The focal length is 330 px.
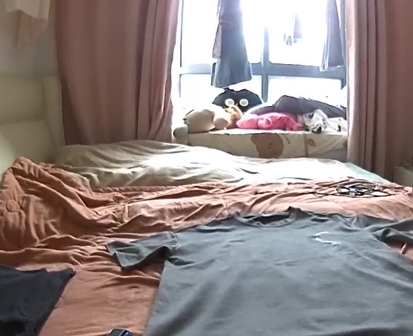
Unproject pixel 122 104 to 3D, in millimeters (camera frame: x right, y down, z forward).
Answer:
(-505, -390, 1926)

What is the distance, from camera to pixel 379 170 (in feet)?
6.371

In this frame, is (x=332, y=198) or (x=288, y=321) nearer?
(x=288, y=321)

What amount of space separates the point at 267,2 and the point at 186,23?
66.0 cm

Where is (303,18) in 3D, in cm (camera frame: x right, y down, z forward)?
(68.9, -119.8, 234.9)

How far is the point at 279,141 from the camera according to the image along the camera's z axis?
6.798ft

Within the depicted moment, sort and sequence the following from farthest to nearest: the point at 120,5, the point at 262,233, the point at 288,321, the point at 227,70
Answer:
the point at 227,70 → the point at 120,5 → the point at 262,233 → the point at 288,321

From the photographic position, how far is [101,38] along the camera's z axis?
1.850m

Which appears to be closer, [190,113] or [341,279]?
[341,279]

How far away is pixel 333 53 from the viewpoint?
2255mm

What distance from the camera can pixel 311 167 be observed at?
172.4 cm

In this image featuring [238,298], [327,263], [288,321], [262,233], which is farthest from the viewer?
[262,233]

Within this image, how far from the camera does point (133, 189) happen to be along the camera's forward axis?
130.6 centimetres

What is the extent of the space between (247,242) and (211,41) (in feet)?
6.098

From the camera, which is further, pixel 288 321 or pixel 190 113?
pixel 190 113

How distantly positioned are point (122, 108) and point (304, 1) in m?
1.593

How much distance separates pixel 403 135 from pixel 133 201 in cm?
174.3

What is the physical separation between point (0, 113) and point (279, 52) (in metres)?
2.194

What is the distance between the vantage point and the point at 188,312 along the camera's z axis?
50.4 centimetres

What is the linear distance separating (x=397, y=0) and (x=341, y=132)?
1047mm

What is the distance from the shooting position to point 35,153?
62.56 inches

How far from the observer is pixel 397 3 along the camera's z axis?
1.777 metres

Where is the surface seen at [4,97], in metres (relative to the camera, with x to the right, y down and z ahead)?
(-0.994, -0.385, 1.385)
